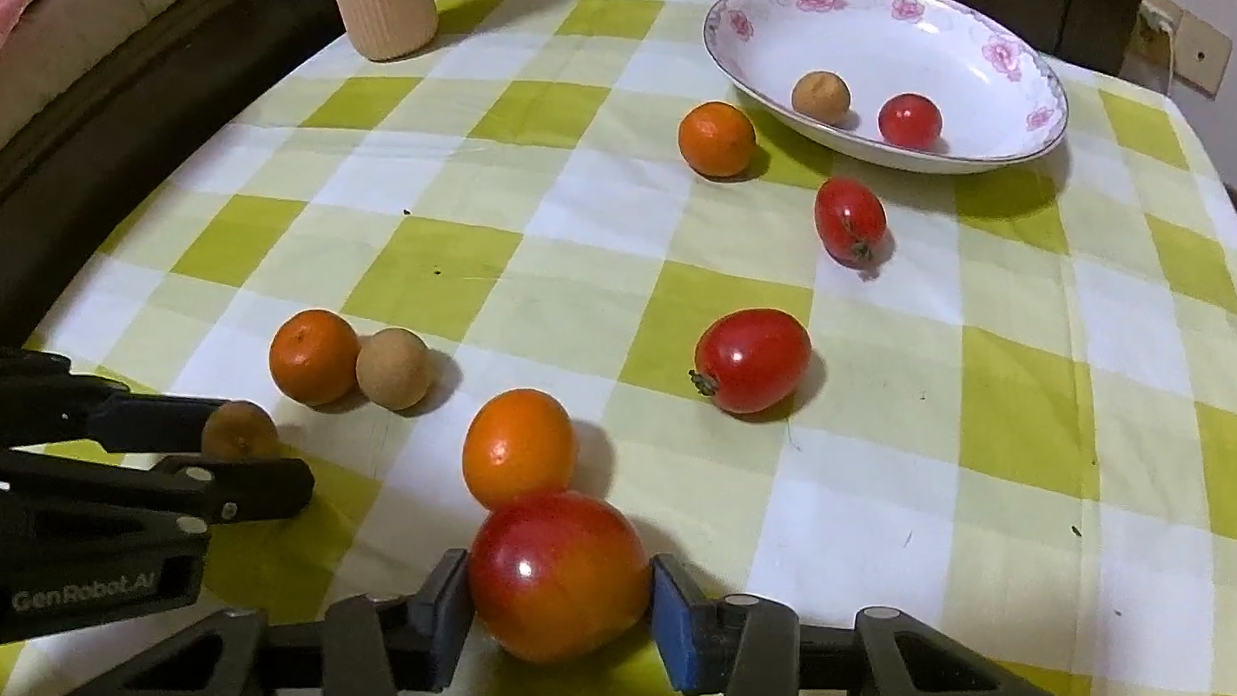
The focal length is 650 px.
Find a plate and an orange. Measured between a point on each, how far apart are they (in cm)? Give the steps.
Plate: at (891, 39), depth: about 27.8 cm
Orange: at (519, 443), depth: about 16.8 cm
Difference across the image: about 29.2 cm
Depth difference = 27.8 - 16.8 = 11.0 cm
Straight-line distance = sqrt(difference across the image^2 + depth difference^2) = sqrt(29.2^2 + 11.0^2) = 31.2 cm
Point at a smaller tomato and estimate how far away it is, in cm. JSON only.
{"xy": [848, 215], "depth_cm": 20.4}
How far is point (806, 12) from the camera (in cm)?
28.9
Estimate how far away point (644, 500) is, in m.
0.184
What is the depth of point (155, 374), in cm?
23.5
